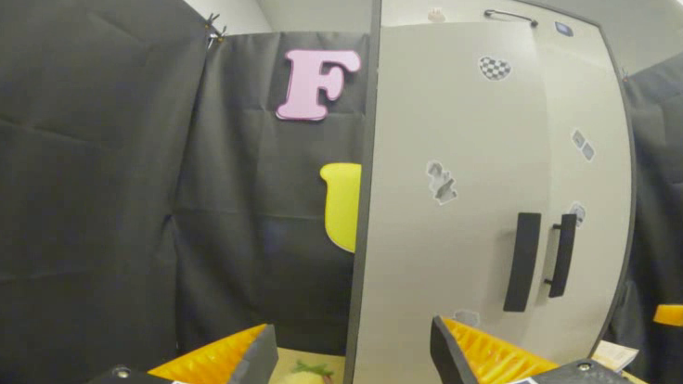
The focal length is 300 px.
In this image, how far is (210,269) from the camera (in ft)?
3.014

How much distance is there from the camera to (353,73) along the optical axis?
101.5 centimetres

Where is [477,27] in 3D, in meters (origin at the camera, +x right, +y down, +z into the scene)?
(0.219, -0.303, 0.375)

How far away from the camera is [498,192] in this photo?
1.174 ft

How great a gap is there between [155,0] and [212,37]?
395mm

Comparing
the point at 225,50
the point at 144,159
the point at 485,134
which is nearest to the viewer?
the point at 485,134

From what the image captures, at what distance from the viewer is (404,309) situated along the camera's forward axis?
39.7cm

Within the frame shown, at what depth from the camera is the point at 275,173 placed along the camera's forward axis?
3.184ft

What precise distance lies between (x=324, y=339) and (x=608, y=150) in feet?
3.339

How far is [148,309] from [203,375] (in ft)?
3.031

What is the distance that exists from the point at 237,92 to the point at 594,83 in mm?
1103

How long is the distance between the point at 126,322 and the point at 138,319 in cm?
5.3

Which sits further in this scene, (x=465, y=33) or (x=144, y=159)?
(x=144, y=159)

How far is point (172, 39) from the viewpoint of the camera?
2.643 ft

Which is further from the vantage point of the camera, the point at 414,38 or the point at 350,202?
the point at 350,202

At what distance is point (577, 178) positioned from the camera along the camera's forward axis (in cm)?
36.6

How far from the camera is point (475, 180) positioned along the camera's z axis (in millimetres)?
373

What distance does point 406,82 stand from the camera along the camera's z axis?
427mm

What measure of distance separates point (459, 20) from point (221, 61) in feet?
3.069

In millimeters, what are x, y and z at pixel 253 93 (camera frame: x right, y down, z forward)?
(-327, -410, 1005)

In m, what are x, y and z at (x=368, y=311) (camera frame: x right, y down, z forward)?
(0.040, 0.206, 0.416)

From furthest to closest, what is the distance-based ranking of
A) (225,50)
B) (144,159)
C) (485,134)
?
(225,50), (144,159), (485,134)

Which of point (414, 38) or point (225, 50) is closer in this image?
point (414, 38)
